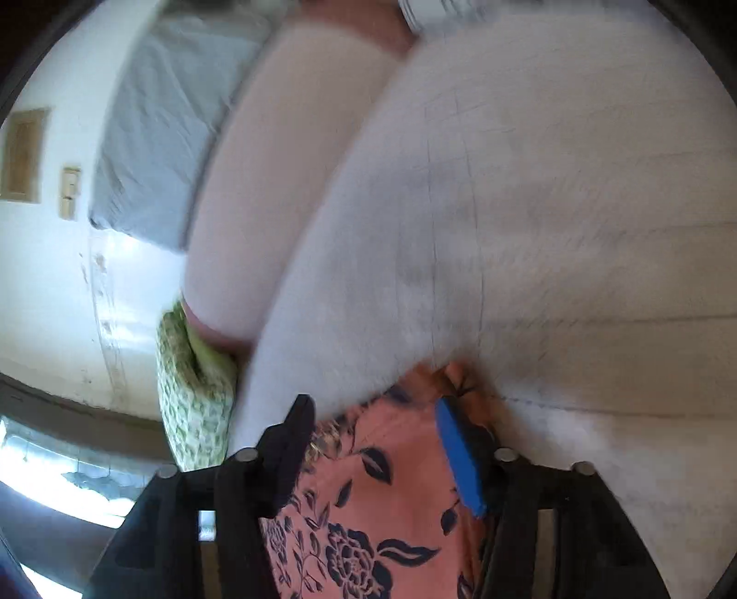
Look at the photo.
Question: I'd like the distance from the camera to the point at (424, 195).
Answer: Around 9 in

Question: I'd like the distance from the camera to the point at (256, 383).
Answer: Around 21 in

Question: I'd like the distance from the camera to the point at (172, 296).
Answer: Around 33 in

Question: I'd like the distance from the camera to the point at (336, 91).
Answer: Around 14 in

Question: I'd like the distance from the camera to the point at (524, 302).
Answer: Around 5 in

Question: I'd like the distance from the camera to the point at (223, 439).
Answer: Around 25 in

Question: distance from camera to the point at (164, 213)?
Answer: Around 19 in

